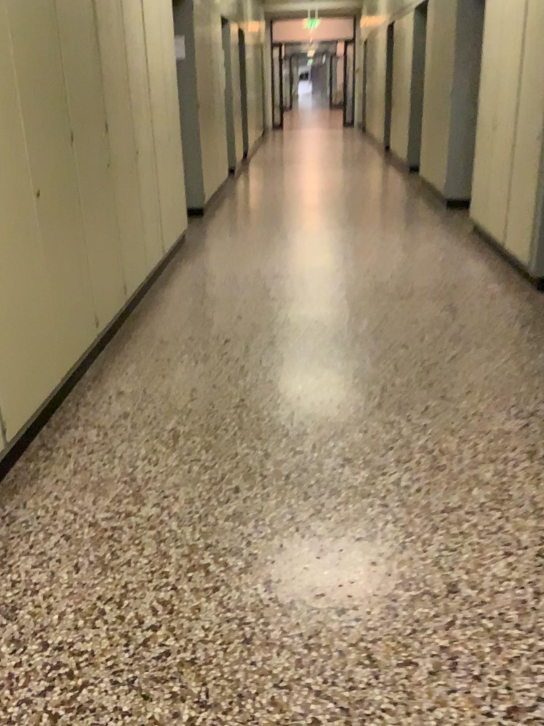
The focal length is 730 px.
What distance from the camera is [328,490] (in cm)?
264

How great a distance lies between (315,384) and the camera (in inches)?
141

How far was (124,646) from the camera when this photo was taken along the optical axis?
74.2 inches

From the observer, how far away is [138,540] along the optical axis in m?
2.35

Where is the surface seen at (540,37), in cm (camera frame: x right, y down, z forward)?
(164, -200, 457)

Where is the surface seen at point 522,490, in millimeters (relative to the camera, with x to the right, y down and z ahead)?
(884, 448, 2577)

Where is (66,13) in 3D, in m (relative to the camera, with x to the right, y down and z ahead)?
(-0.98, -1.66, 3.47)

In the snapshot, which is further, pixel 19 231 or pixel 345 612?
pixel 19 231

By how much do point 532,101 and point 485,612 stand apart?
3.73 metres

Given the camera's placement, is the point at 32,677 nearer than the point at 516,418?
Yes

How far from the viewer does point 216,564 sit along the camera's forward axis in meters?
2.22

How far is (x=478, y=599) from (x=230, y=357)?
219 centimetres

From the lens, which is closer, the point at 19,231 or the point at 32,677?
the point at 32,677

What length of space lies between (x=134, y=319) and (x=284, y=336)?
3.35 feet

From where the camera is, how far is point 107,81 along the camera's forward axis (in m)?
4.17

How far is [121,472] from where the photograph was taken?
2.78 m

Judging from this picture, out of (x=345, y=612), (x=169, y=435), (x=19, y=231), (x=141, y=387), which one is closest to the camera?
(x=345, y=612)

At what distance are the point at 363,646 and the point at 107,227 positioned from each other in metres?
2.93

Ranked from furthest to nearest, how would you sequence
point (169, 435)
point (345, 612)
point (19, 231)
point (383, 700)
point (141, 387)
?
point (141, 387) > point (169, 435) > point (19, 231) > point (345, 612) > point (383, 700)

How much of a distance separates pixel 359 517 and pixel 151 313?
2652mm

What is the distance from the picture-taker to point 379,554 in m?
2.25

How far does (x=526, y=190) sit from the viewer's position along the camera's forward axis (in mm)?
4823

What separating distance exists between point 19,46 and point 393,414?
215cm
